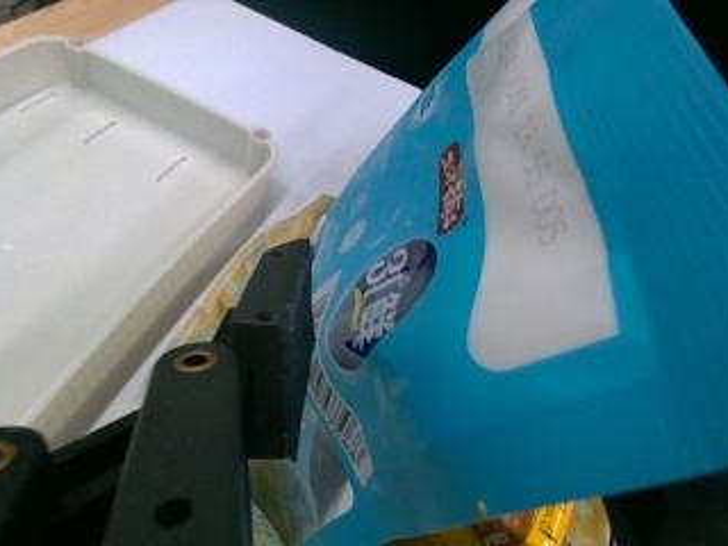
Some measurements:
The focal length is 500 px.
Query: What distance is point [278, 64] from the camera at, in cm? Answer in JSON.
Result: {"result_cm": 49.8}
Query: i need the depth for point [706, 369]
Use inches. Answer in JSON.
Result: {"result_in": 1.9}
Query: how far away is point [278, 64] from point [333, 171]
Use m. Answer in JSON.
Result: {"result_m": 0.159}
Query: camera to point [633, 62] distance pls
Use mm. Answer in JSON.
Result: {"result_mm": 84}
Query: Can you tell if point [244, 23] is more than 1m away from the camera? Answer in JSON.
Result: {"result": false}
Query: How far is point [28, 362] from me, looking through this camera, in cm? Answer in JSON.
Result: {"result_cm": 25.5}
